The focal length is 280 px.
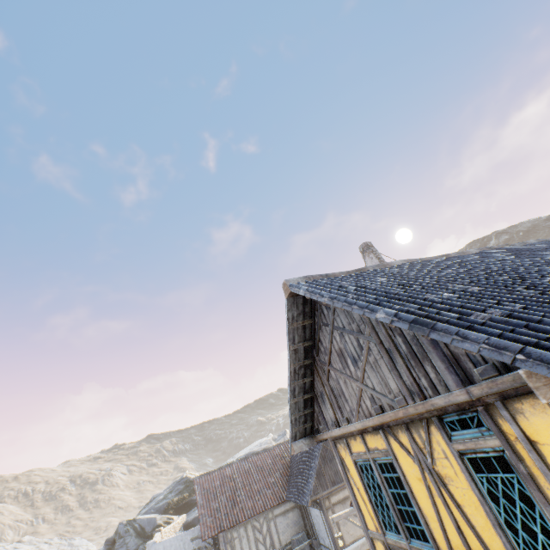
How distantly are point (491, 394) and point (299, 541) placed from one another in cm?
1958

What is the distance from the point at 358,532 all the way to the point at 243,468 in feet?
29.0

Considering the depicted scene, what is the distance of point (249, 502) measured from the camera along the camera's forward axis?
17.9 m

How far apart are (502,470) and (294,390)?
4.13 meters

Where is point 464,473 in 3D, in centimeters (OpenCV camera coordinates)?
(249, 261, 361)

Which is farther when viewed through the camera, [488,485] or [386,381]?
[386,381]

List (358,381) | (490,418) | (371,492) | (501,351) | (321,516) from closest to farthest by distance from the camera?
1. (501,351)
2. (490,418)
3. (358,381)
4. (371,492)
5. (321,516)

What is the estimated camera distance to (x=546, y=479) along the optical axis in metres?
2.81

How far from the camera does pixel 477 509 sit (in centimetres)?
355

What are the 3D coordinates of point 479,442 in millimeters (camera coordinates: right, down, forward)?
(2502, 2049, 3371)

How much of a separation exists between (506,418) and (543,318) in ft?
4.18

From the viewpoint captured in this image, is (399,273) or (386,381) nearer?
(386,381)

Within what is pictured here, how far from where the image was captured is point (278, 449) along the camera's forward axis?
21.8 m

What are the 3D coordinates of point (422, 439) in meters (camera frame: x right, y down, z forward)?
(2.27, 2.53, 4.23)

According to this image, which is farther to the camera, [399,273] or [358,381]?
[399,273]

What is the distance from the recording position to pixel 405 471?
467 centimetres

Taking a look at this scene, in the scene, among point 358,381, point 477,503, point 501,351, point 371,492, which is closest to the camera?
point 501,351

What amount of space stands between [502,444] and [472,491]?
102 cm

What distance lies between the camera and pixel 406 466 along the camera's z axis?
182 inches

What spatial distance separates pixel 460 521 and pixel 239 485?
19428 mm

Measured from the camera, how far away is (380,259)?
1173 centimetres

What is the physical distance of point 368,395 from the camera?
490 centimetres

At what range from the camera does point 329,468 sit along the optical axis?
1597 cm
